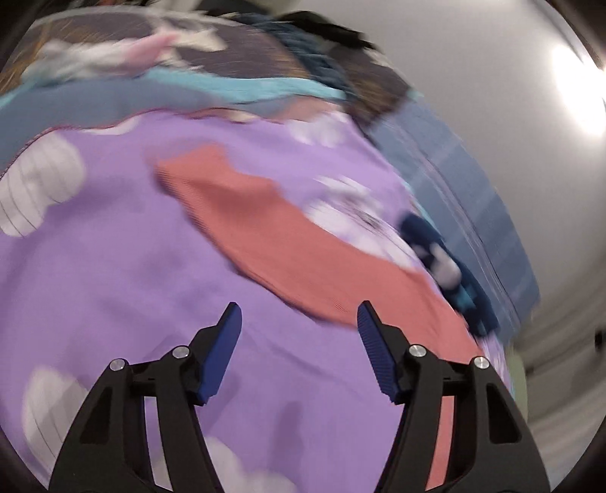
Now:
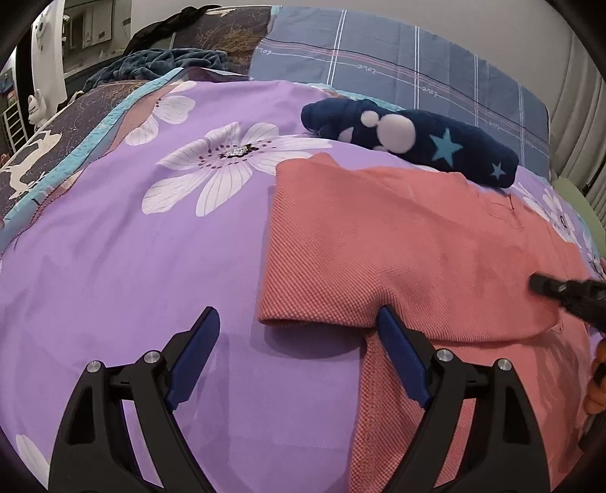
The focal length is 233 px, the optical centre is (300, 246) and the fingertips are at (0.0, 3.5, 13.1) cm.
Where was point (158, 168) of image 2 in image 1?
[318, 184]
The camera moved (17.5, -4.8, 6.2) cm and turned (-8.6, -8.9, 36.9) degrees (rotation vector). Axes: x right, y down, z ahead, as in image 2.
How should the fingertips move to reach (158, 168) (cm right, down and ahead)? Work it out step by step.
Match in image 1: (318, 184)
Lens distortion: too large to triangulate
Estimated depth ≈ 23.2 cm
Right of the camera ≈ -17.1 cm
Down from the camera ≈ -9.5 cm
From the fingertips = (right, down, depth) − fingertips = (-17.1, -9.5, 23.2) − (0.0, 3.5, 13.1) = (-17.1, -13.0, 10.1) cm
Between the fingers? no
